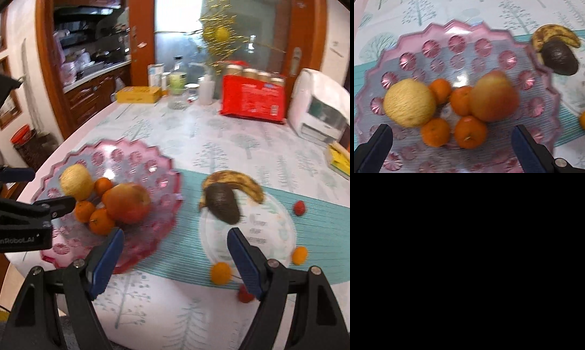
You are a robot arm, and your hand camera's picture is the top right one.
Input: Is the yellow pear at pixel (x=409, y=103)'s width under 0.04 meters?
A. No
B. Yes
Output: A.
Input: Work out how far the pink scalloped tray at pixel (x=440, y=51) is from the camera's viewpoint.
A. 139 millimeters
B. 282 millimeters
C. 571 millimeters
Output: B.
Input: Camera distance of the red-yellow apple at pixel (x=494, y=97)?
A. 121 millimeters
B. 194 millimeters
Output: B.
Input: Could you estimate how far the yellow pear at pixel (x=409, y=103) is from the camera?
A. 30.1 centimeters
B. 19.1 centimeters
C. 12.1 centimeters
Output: B.
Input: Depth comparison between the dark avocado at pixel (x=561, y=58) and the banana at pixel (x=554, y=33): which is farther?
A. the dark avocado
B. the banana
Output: B.
